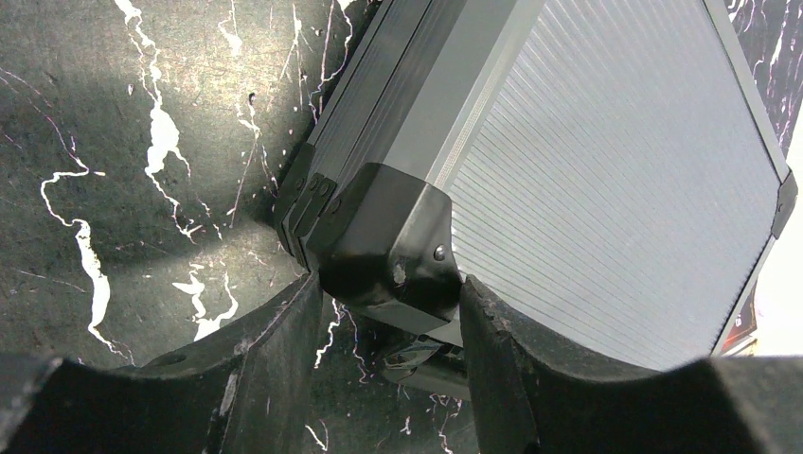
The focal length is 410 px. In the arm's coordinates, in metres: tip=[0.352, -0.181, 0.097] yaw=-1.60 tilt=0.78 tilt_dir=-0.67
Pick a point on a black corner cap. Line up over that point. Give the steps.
Black corner cap: pixel (787, 191)
Spot straight below the gripper: (387, 279)
Error right in the picture ≈ 0.325 m
Error up in the picture ≈ 0.004 m
Picture right, in the arm's axes = (cos(yaw), sin(yaw)) = (cos(-1.60), sin(-1.60)) = (-0.029, -1.000)
Picture up, in the arm's axes = (-sin(yaw), cos(yaw)) = (1.000, -0.029)
Move = error right × picture right + error up × picture up = 0.325 × (-0.029, -1.000) + 0.004 × (1.000, -0.029) = (-0.005, -0.325) m
New position = tip + move = (0.352, -0.181) + (-0.005, -0.325) = (0.347, -0.506) m
Distance to move = √((-0.005)² + (-0.325)²) = 0.325 m
Lined up already (within 0.02 m)? 0.325 ≥ 0.02, so no
